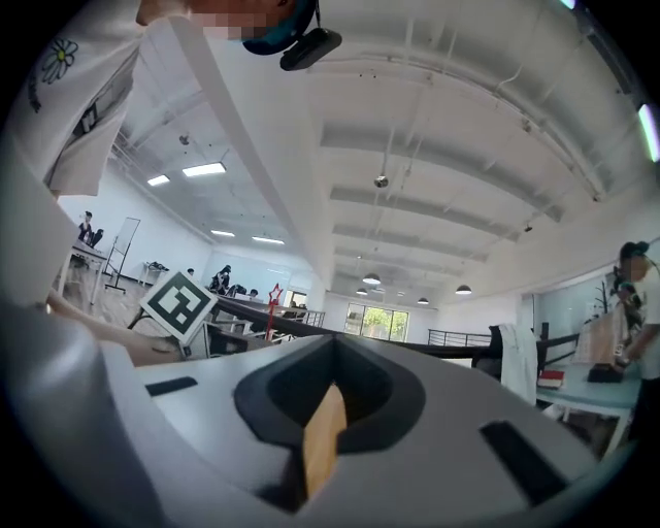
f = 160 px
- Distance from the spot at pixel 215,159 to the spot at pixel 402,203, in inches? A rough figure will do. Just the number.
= 176
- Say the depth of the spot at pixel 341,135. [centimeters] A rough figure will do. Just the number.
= 205
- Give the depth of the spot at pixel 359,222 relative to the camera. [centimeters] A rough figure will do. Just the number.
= 431
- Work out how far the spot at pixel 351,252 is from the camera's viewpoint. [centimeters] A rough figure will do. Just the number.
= 602
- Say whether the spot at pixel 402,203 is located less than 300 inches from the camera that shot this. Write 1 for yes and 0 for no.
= 1
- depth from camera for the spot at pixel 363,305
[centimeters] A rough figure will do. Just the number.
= 668
